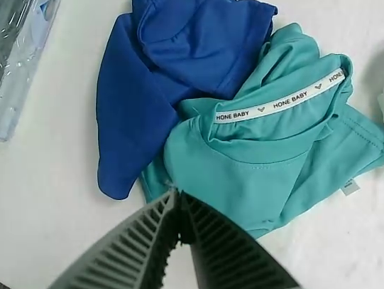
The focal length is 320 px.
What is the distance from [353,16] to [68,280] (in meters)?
0.324

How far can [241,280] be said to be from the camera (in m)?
0.083

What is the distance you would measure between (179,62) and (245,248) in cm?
23.2

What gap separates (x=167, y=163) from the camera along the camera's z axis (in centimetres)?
29.4

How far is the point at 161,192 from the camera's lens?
32.2 centimetres

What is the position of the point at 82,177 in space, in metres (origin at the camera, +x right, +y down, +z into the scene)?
(-0.124, 0.037, 0.367)

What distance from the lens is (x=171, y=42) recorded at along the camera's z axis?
1.006 ft

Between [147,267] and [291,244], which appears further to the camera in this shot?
[291,244]

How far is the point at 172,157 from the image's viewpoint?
29.0cm

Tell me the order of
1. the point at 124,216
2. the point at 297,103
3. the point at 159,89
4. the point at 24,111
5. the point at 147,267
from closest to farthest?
1. the point at 147,267
2. the point at 297,103
3. the point at 159,89
4. the point at 124,216
5. the point at 24,111

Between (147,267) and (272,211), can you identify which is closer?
(147,267)

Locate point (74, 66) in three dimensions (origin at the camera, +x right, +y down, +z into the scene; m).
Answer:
(-0.142, -0.093, 0.389)

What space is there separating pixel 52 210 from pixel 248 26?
0.956ft

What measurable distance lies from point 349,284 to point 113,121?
10.09 inches

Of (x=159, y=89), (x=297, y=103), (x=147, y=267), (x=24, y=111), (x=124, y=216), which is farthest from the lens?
(x=24, y=111)

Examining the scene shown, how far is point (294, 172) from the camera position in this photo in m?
0.268

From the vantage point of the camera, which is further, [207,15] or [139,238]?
[207,15]

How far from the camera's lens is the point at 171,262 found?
1.059 ft

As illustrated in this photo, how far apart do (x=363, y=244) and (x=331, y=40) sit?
0.187 metres

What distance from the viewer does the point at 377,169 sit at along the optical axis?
279 mm

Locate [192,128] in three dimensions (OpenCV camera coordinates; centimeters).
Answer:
(0.1, -1.4, 27.7)

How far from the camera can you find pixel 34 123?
0.396 metres

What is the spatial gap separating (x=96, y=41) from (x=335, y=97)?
10.82 inches
